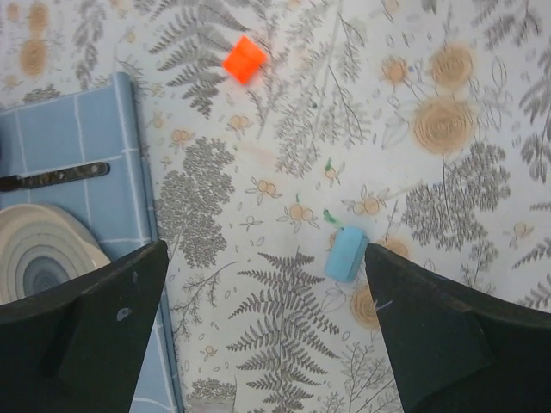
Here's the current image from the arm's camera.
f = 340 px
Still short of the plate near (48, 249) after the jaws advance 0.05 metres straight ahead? yes
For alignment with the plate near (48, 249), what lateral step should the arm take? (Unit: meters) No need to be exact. 0.23 metres left
